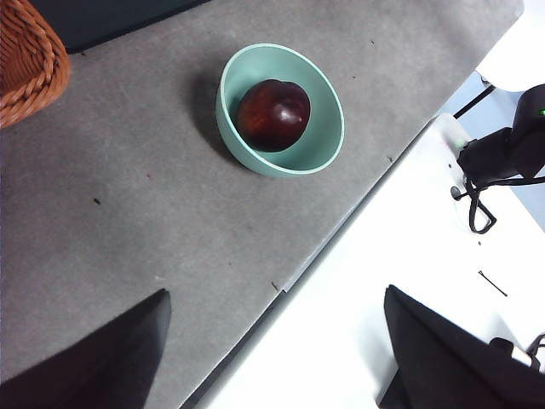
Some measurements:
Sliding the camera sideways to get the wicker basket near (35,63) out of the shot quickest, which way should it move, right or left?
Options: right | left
right
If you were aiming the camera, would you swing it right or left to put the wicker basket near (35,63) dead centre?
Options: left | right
left
